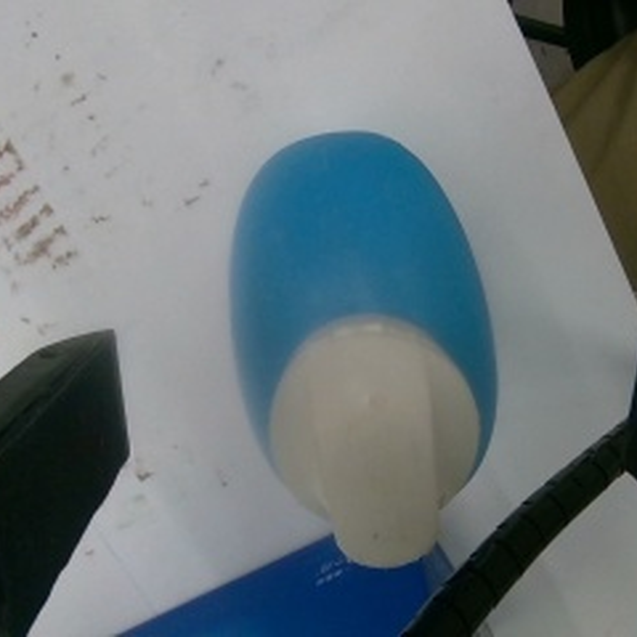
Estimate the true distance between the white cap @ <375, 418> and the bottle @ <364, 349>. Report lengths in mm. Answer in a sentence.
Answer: The distance of the white cap @ <375, 418> from the bottle @ <364, 349> is about 12 mm.
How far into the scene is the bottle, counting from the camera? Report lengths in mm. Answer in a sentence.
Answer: Looking through the camera, the bottle is about 91 mm away.
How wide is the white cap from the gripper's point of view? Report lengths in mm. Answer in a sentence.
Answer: The estimated width of the white cap is 32 mm.
